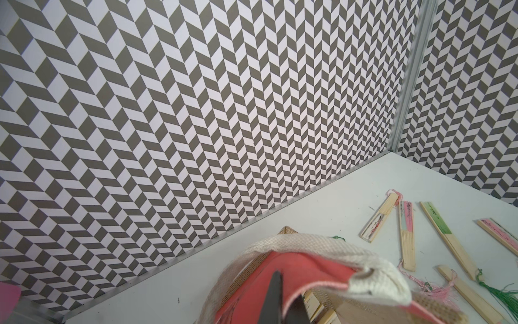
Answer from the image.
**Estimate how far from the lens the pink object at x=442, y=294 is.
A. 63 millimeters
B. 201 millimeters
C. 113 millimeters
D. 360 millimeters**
D

